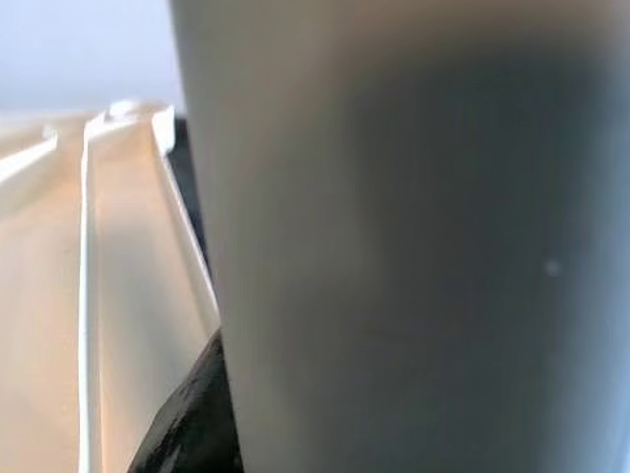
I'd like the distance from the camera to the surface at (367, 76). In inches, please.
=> Around 1.8 in.
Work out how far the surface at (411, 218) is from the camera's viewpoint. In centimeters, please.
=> The surface at (411, 218) sits about 4.8 cm away.
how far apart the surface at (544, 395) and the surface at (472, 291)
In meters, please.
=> My estimate is 0.014 m.
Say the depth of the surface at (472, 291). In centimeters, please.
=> Estimated at 4.9 cm.
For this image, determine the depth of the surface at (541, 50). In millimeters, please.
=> Estimated at 43 mm.
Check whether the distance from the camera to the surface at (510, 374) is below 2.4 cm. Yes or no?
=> no
